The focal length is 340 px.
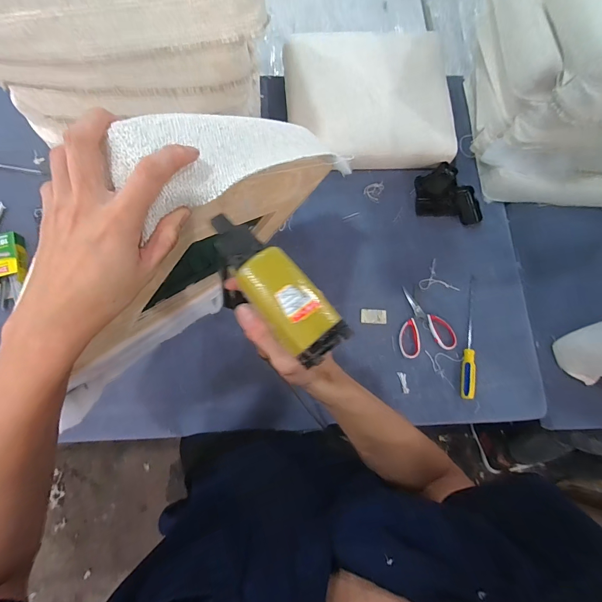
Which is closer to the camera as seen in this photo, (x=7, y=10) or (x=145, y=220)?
(x=145, y=220)

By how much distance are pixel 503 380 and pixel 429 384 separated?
0.583 feet

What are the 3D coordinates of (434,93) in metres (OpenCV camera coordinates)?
(0.356, -0.555, 0.898)

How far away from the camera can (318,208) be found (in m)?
0.90

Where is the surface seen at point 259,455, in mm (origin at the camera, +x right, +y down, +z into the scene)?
(-57, 212, 458)

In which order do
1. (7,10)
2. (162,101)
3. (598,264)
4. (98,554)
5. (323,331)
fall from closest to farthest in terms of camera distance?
(323,331) < (7,10) < (162,101) < (598,264) < (98,554)

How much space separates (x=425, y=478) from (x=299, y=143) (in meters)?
0.47

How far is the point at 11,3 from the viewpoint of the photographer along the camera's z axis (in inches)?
17.24

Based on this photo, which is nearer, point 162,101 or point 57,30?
point 57,30

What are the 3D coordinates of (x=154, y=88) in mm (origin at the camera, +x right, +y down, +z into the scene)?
(-270, -391, 617)

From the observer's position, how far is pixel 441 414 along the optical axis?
2.528ft

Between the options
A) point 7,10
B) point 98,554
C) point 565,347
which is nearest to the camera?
point 7,10

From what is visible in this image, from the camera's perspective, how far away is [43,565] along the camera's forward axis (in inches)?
51.91

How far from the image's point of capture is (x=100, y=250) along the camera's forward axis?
0.779 ft

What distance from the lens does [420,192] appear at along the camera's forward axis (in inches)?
35.70

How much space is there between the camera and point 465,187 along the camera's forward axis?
0.93m

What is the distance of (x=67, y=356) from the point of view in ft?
0.79

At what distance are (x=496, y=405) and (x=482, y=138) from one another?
2.216ft

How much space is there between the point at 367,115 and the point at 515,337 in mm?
686

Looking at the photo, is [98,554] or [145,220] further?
[98,554]

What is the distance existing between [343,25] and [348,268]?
3.437ft

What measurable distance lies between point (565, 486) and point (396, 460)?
1332 mm

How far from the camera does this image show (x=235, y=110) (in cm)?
74.6
